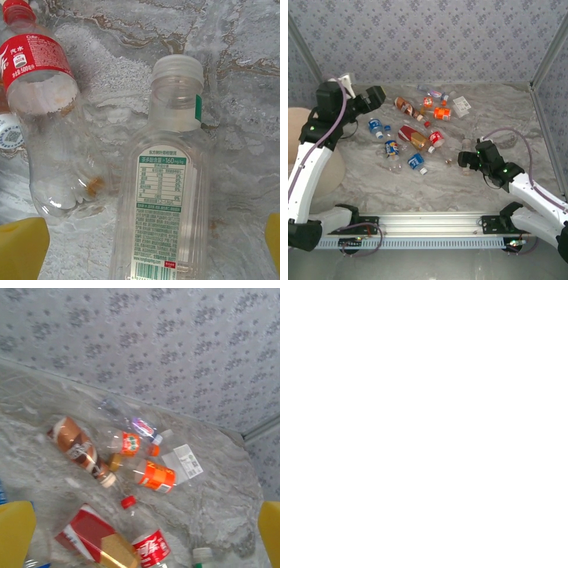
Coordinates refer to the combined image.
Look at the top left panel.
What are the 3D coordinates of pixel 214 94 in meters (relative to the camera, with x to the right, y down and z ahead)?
(0.065, -0.040, 0.195)

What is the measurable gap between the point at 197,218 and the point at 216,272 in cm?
6.7

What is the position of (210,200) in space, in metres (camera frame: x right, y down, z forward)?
(0.055, 0.047, 0.175)

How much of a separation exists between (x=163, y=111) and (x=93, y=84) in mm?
114

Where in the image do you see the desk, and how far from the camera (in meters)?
(270, 116), 0.174 meters

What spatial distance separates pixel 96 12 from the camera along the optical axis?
268mm

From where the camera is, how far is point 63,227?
212mm

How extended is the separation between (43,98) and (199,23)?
0.16 m

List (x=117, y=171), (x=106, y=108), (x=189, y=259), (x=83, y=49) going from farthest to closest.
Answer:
(x=83, y=49) > (x=106, y=108) > (x=117, y=171) > (x=189, y=259)

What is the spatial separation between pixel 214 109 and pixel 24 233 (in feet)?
0.53

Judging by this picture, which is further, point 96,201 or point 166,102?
point 96,201

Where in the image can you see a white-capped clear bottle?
(168, 192)

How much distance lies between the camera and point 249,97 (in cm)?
18.4

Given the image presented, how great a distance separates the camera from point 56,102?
0.677ft

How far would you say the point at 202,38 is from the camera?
21.2cm

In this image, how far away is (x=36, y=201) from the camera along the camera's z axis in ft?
0.62

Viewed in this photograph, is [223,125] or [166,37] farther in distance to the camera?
[166,37]

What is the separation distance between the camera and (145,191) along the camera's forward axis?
134 mm

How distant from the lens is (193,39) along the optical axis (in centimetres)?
21.5
